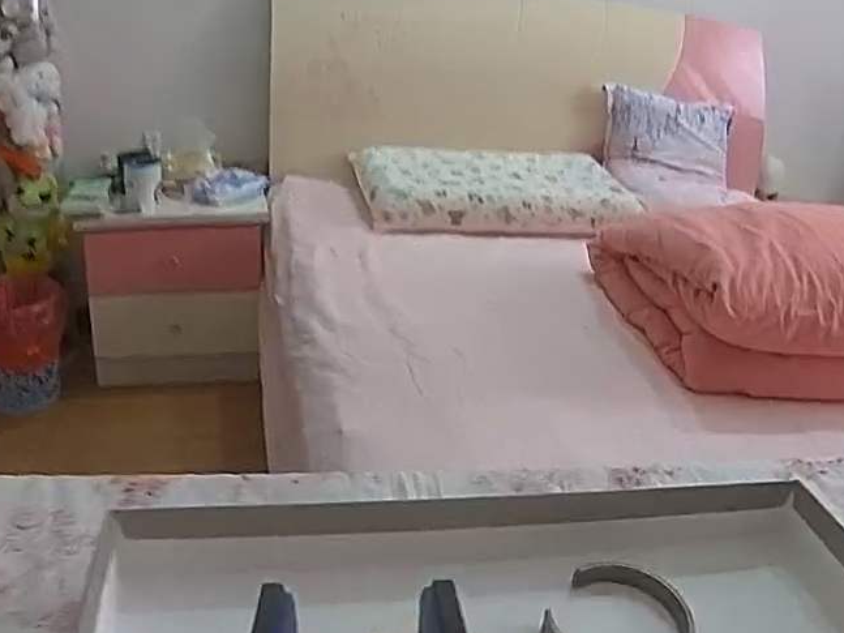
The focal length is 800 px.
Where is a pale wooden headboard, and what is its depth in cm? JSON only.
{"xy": [372, 59], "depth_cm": 196.1}
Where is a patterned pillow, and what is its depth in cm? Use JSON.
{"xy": [568, 195], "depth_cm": 178.7}
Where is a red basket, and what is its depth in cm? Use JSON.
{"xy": [17, 312], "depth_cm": 176.9}
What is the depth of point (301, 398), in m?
1.187
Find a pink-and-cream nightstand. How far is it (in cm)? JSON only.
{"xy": [168, 277], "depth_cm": 187.6}
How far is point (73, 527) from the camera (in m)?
0.355
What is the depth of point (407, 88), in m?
2.005
